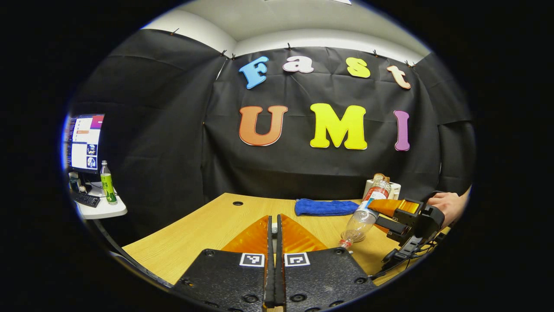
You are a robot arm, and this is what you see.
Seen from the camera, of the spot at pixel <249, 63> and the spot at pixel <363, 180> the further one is the spot at pixel <249, 63>.
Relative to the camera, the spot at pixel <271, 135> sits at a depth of 79.4 cm.
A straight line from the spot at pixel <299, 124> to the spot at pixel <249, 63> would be 78.0 cm long.
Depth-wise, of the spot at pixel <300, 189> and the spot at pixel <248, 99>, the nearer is the spot at pixel <300, 189>.
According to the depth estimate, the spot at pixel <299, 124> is 76.6 cm from the camera.
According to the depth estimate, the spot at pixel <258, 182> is 79.1 cm from the camera.
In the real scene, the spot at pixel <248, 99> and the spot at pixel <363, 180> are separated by 93.8 cm, point to point.
